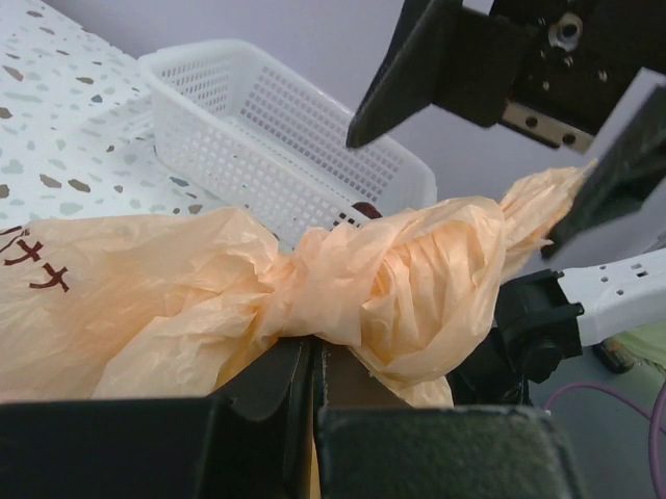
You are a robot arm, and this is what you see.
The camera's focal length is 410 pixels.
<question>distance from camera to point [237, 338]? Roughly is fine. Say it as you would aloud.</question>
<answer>four inches</answer>
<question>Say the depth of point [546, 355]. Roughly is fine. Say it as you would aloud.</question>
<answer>fifteen inches</answer>
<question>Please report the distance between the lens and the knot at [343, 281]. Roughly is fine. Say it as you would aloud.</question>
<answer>four inches</answer>
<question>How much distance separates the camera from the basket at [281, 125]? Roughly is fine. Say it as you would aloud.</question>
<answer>twenty-four inches</answer>
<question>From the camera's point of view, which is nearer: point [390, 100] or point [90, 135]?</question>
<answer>point [390, 100]</answer>
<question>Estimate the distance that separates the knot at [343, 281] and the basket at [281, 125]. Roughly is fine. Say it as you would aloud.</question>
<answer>twenty-two inches</answer>
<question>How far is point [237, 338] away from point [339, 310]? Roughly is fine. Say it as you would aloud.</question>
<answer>one inch</answer>
